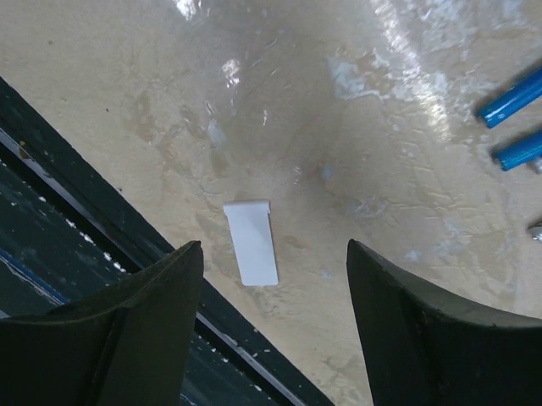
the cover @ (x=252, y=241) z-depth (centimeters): 20.3
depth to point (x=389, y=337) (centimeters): 9.3
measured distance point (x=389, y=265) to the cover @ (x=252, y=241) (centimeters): 10.4
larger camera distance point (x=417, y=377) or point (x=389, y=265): point (x=389, y=265)
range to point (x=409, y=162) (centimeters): 17.0
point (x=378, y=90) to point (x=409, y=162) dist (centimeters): 4.1
